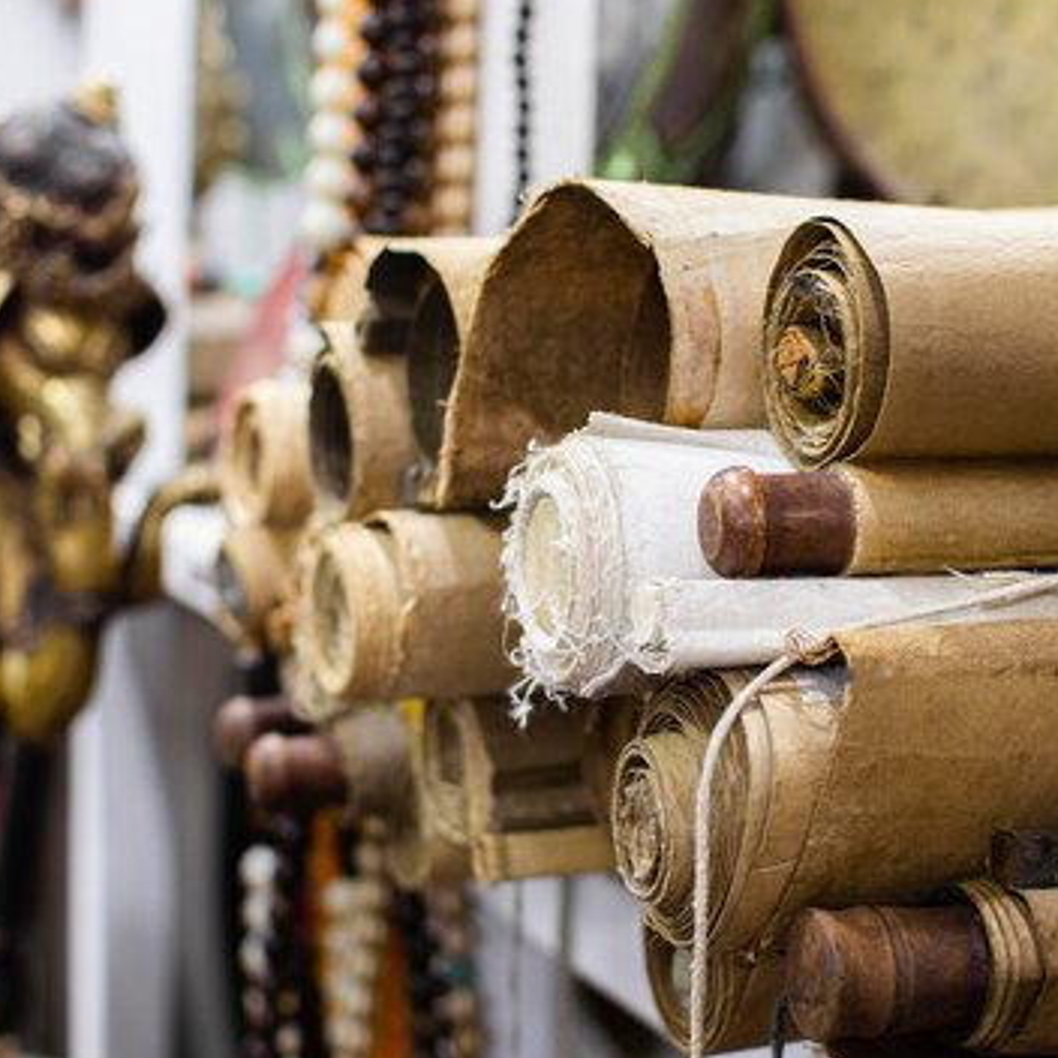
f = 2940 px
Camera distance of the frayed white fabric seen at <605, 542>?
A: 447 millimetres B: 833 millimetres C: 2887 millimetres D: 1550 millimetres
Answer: B
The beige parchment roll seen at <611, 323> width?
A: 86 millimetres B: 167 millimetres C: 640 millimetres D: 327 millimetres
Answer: A
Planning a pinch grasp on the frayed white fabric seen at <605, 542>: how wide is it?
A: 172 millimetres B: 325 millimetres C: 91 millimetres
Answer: C
